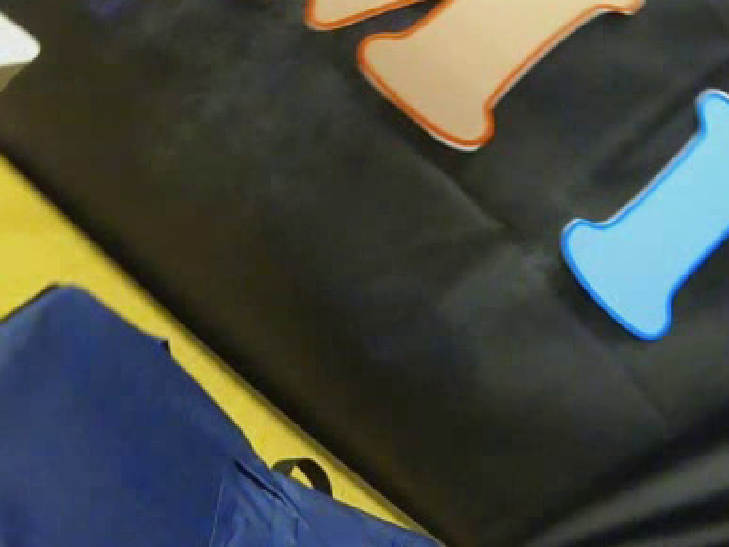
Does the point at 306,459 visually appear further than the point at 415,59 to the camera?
Yes

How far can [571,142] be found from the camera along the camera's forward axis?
572mm

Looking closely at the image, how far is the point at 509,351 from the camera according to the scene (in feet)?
2.051

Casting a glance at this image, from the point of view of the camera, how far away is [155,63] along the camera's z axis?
56.0cm

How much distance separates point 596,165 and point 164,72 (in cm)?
43.9

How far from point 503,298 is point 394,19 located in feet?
1.085

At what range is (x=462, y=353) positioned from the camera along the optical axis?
628 mm

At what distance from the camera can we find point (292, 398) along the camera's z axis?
0.673m

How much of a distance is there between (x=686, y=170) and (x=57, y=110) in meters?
0.674

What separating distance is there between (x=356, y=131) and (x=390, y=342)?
246mm

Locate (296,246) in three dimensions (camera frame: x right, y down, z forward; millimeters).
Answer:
(-68, -32, 611)

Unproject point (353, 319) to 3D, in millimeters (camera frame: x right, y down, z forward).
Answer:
(-12, 54, 628)

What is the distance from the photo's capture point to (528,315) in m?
0.614

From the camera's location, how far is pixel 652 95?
1.844 ft

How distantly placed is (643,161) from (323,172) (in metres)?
0.327

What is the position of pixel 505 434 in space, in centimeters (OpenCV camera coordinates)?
(16.1, 20.1, 64.9)

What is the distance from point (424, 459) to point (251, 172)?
0.408 meters

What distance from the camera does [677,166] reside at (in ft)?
1.902

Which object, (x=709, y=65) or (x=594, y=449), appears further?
(x=594, y=449)

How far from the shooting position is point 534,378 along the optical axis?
0.631 metres
